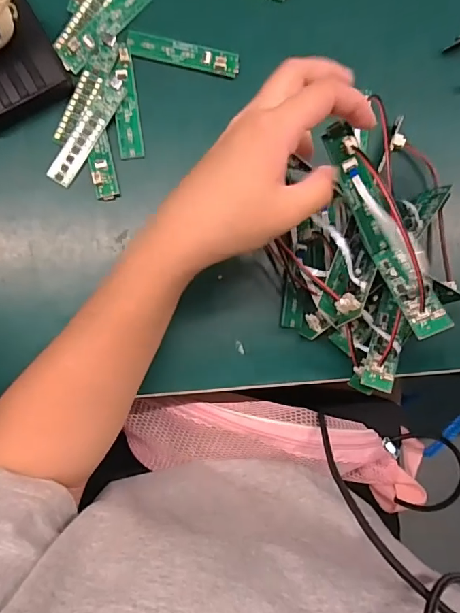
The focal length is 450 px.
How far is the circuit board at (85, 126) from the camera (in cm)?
32.7
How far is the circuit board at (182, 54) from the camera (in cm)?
33.5
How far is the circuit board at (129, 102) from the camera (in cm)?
33.1
